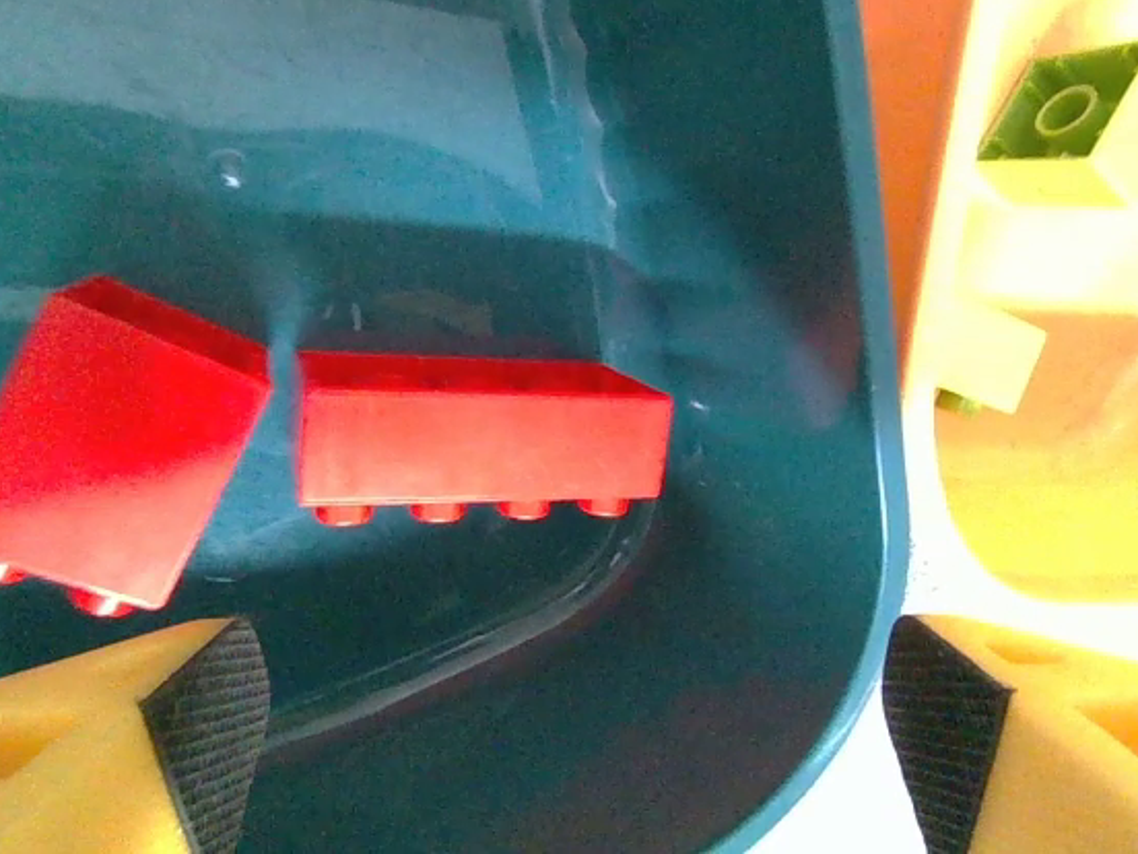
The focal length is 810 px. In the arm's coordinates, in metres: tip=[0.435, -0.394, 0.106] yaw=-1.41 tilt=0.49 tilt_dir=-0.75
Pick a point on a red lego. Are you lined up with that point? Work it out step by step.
Red lego: pixel (130, 401)
Where the gripper would land: (464, 525)
Gap right in the picture ≈ -0.048 m
Gap up in the picture ≈ 0.027 m
Picture right, in the arm's axes = (cos(yaw), sin(yaw)) = (cos(-1.41), sin(-1.41)) = (0.160, -0.987)
Picture up, in the arm's axes = (-sin(yaw), cos(yaw)) = (0.987, 0.160)
Move = gap right · picture right + gap up · picture up = -0.048 · (0.160, -0.987) + 0.027 · (0.987, 0.160) = (0.019, 0.052) m
Target = tip + move = (0.435, -0.394) + (0.019, 0.052) = (0.454, -0.342) m
Distance to move = √(0.019² + 0.052²) = 0.055 m
Lined up (within 0.02 m)? 0.055 ≥ 0.02, so no
